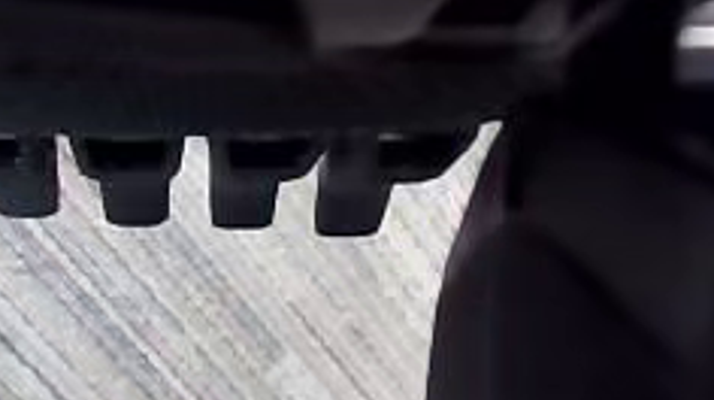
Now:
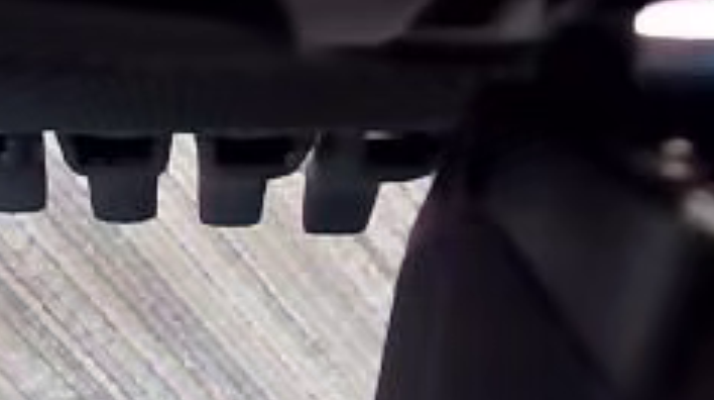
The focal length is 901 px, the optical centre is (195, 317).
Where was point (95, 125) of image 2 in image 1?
on the gripper
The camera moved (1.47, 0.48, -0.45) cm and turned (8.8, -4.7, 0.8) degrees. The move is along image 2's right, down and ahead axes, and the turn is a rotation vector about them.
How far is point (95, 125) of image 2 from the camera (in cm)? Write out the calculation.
Match in image 1: it moves with the camera, so can't triangulate
Depth by eye ≈ 7.6 cm
